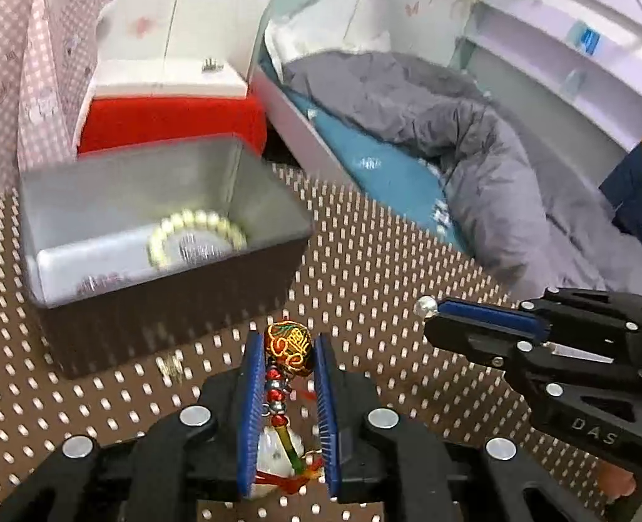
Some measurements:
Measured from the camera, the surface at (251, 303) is 21.1cm away.
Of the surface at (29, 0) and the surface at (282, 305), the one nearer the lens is the surface at (282, 305).
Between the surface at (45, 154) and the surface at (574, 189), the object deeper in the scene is the surface at (574, 189).
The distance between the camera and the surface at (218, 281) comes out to 17.5cm.
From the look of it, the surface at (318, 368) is 10.4cm from the camera.
